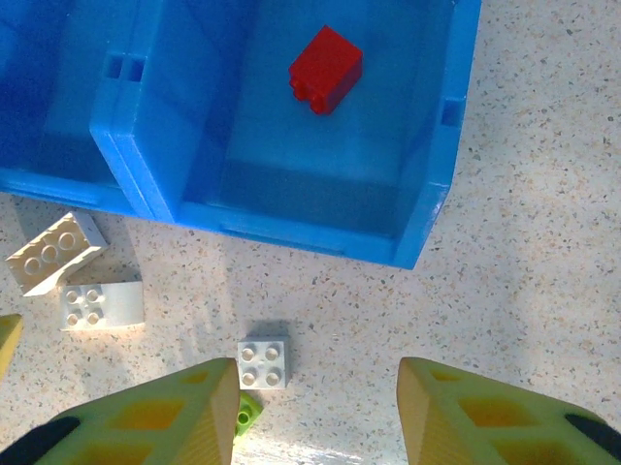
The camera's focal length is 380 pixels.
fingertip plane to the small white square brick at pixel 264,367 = 4.6 inches
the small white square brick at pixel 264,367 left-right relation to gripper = left
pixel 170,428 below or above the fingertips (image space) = below
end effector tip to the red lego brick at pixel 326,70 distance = 8.1 inches
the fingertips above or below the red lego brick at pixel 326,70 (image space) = below
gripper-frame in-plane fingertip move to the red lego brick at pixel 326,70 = 0.3 inches right, then 2.4 inches up
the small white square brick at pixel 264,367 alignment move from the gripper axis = 1.3 inches left, then 4.6 inches down
